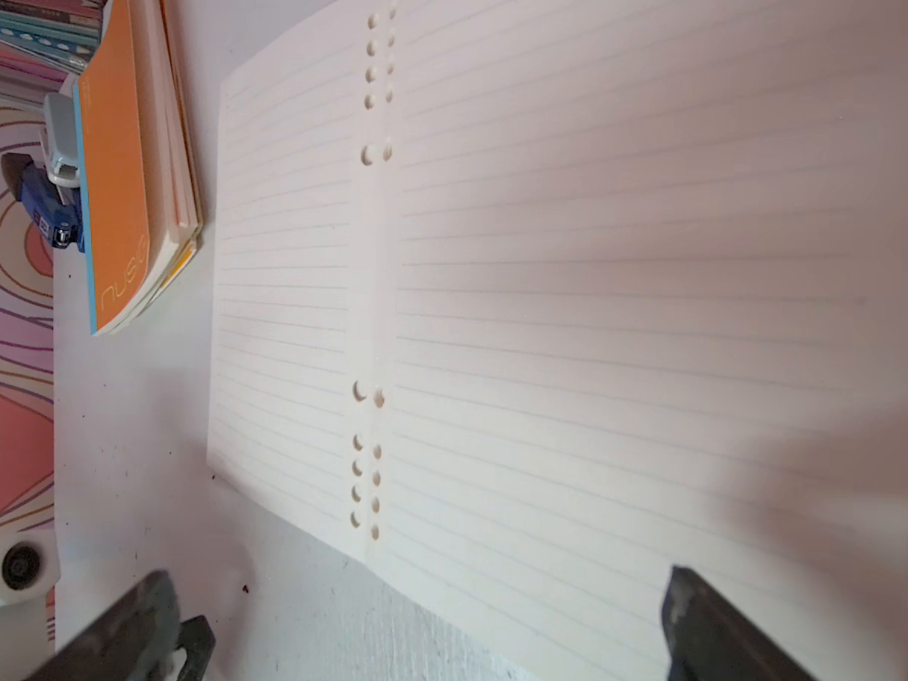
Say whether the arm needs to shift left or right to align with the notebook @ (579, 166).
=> I'd say right.
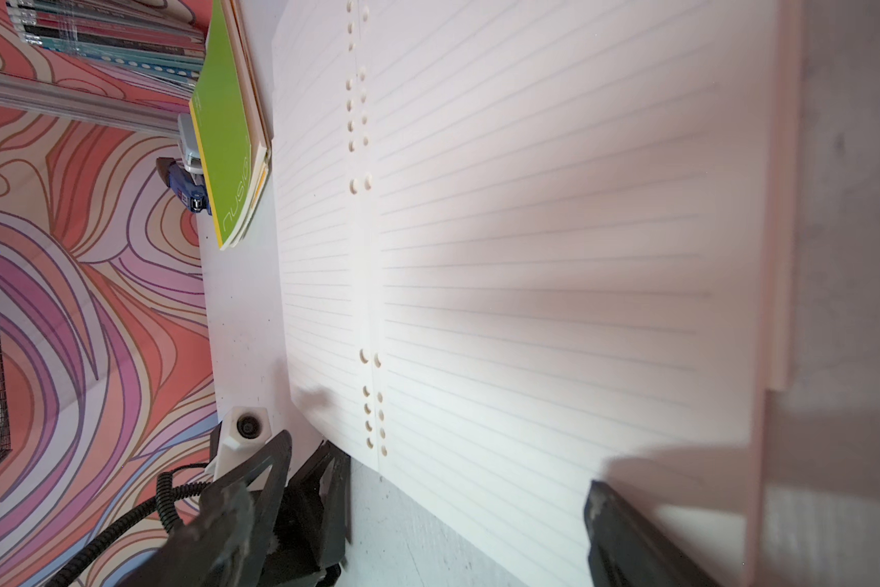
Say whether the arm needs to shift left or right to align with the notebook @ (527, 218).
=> I'd say right.
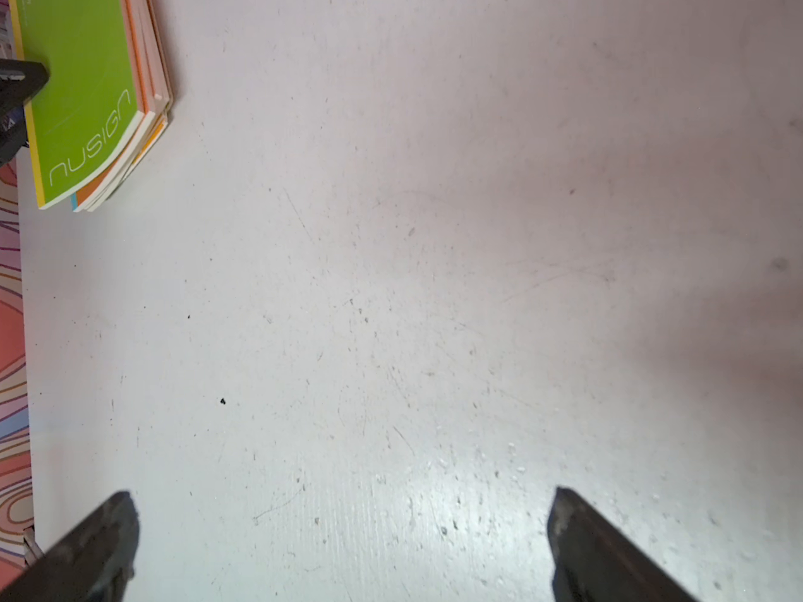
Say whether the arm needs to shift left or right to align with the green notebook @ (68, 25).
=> I'd say left.
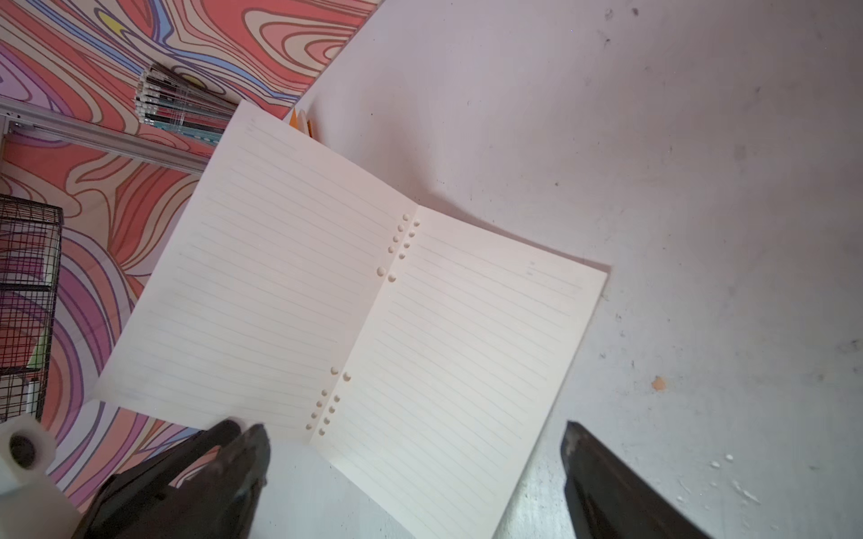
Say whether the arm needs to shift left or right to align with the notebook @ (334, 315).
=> I'd say left.
